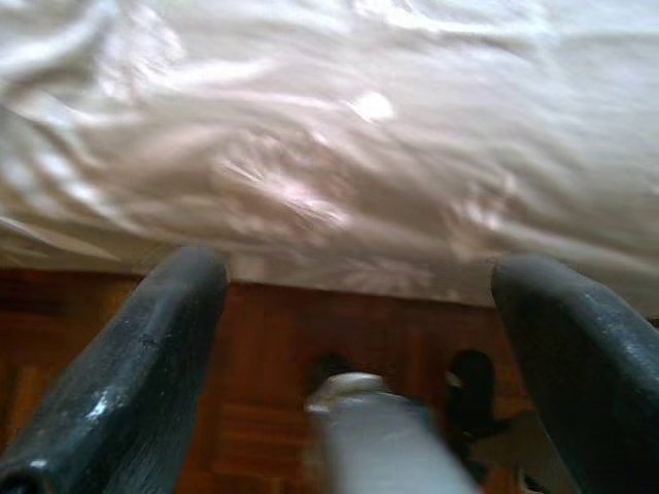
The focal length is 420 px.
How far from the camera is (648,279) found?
0.297m

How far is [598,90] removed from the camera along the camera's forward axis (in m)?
0.273

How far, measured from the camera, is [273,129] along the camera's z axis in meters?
0.259

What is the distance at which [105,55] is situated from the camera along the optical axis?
10.13 inches

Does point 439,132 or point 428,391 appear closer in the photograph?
point 439,132

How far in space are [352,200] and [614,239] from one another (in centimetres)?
18.1

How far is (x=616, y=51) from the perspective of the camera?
0.278m

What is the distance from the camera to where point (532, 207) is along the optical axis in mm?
270

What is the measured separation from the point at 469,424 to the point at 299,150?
1.854 ft

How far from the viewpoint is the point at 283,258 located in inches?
12.12

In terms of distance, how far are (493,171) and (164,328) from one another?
247 millimetres

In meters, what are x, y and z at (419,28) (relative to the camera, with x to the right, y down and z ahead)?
(0.059, -0.145, 0.271)

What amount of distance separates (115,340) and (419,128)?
23.8cm

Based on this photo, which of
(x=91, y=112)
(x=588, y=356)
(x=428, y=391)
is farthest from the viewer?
(x=428, y=391)

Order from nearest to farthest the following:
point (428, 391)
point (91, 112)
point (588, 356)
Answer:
point (588, 356)
point (91, 112)
point (428, 391)

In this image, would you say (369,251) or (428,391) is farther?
(428,391)

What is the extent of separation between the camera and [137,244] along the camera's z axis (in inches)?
11.36

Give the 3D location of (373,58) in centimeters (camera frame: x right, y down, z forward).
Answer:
(2.8, -12.3, 26.7)

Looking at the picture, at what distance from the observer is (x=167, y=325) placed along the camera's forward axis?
66 millimetres

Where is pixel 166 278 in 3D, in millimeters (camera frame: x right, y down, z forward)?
(-31, 6, 78)

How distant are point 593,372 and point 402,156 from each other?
0.693 ft

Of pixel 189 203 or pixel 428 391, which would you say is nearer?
pixel 189 203

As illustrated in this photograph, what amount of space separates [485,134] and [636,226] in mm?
121
